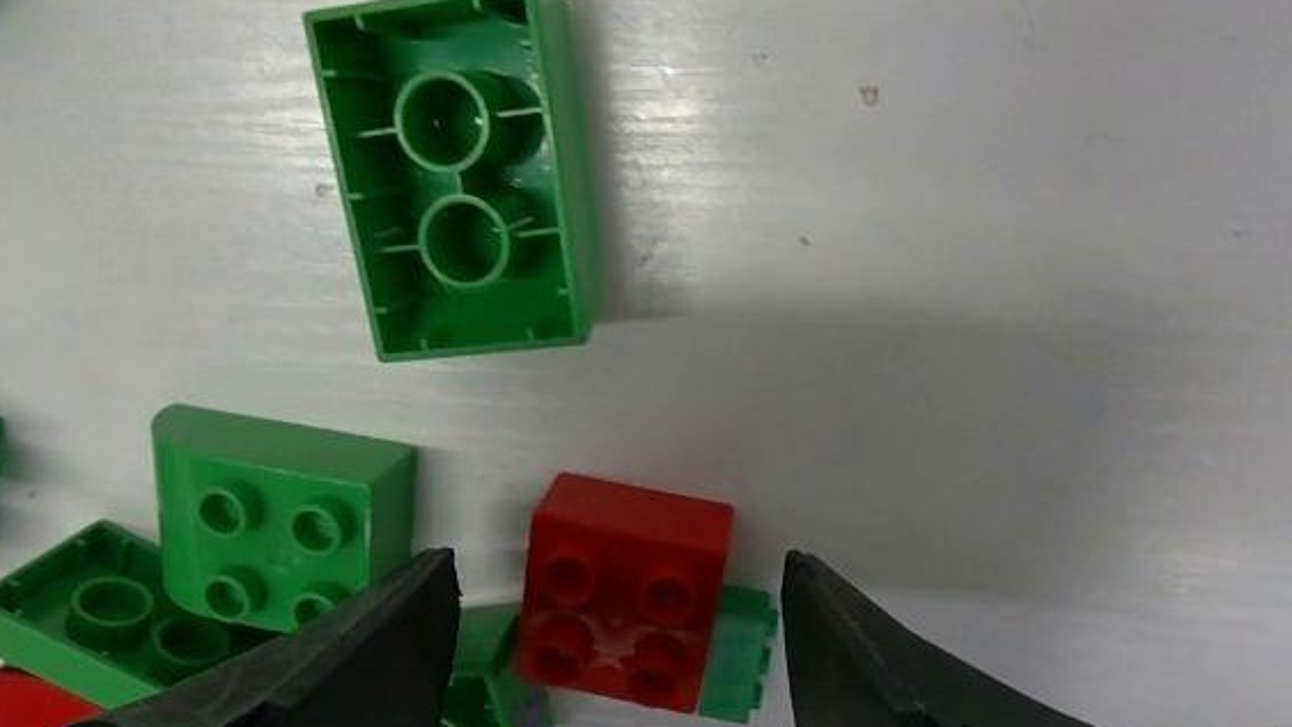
How wide do my fingers need to spread to hold the red brick at (x=634, y=588)? approximately 0.031 metres
Okay, the red brick at (x=634, y=588) versus the upturned green brick at (x=455, y=168): which one's closer to the camera? the upturned green brick
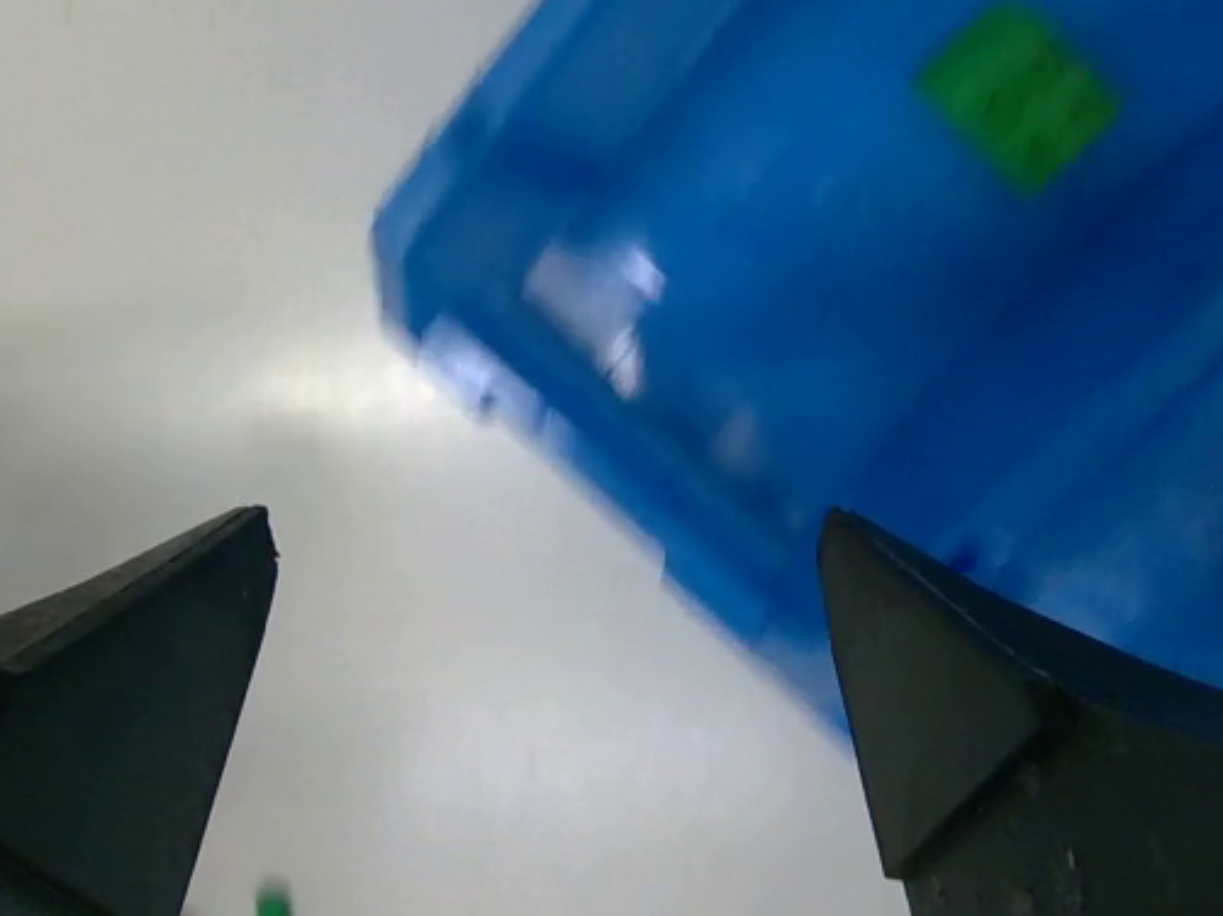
How wide do my fingers need to spread to hold the green lego? approximately 0.047 metres
Okay, the green lego versus the bin: which one's closer to the camera? the green lego
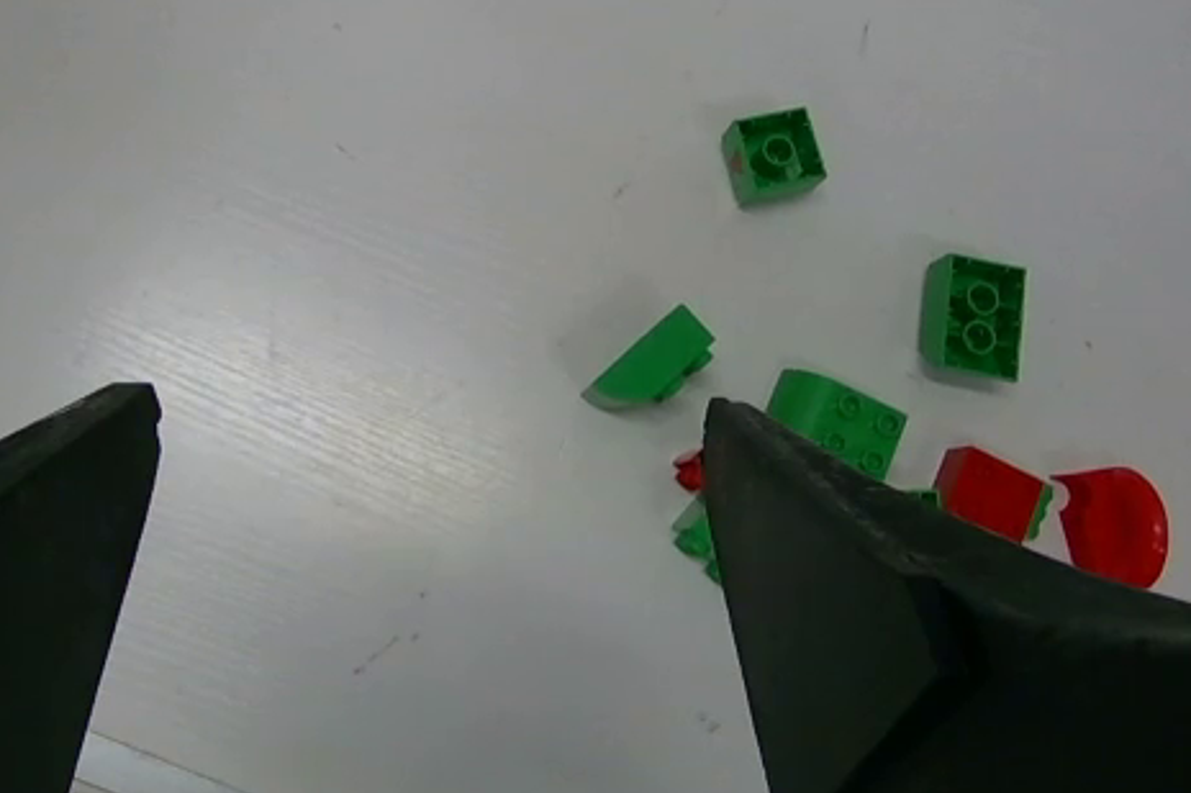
How wide do my fingers need to spread to hold the green brick? approximately 0.039 metres
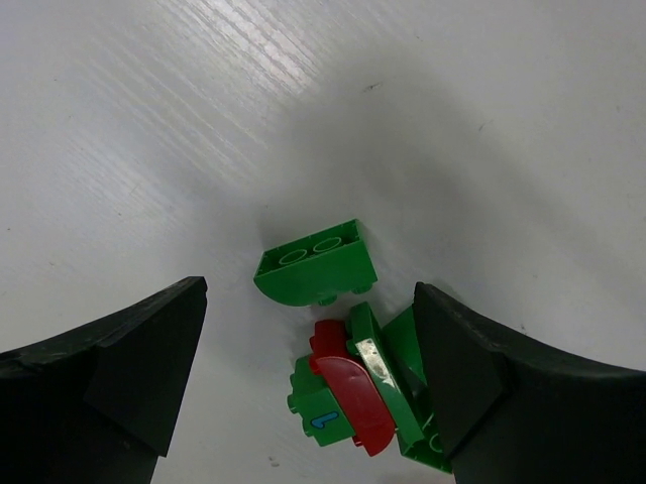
How wide do my fingers need to spread to hold the curved green brick? approximately 0.046 metres
